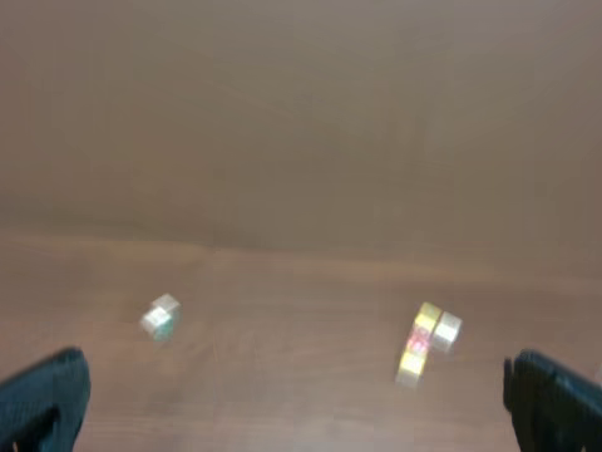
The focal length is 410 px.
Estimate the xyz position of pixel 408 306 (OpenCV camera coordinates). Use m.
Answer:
(0.187, 0.141, 0.713)

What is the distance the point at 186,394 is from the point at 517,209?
713 mm

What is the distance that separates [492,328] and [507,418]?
179 mm

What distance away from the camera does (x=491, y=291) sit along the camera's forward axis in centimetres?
78.7

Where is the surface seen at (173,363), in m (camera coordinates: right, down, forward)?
(-0.170, 0.183, 0.538)

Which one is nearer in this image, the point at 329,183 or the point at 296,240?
the point at 329,183

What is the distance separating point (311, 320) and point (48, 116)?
564 millimetres

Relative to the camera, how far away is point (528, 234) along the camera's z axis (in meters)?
0.865

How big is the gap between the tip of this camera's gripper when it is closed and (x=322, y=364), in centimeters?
51.0

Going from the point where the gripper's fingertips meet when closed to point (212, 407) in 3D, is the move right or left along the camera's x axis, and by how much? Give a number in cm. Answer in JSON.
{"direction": "left", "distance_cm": 10.6}

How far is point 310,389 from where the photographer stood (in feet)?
1.772

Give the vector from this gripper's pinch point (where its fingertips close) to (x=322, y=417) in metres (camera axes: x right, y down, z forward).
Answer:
(0.030, 0.205, 0.413)

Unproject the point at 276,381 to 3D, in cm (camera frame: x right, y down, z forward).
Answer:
(-3.3, 20.7, 54.2)

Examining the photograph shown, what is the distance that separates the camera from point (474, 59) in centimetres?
67.3

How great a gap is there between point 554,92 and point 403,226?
354mm

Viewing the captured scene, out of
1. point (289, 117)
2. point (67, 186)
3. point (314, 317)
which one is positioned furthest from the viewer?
point (67, 186)

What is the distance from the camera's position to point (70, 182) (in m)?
0.750

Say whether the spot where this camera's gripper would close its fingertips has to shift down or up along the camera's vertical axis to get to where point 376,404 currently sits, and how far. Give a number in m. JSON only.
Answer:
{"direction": "down", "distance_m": 0.202}

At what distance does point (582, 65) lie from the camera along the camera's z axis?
688mm

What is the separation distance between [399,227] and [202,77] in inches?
18.56

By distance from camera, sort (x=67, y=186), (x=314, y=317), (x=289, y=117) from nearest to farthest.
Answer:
(x=314, y=317) < (x=289, y=117) < (x=67, y=186)

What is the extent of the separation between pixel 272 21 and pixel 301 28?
46 millimetres

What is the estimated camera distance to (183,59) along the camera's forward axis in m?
0.650

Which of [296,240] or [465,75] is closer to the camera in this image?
[465,75]

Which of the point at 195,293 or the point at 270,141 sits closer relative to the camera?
the point at 195,293

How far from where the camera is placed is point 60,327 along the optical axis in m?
0.556

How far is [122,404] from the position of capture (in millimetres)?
478
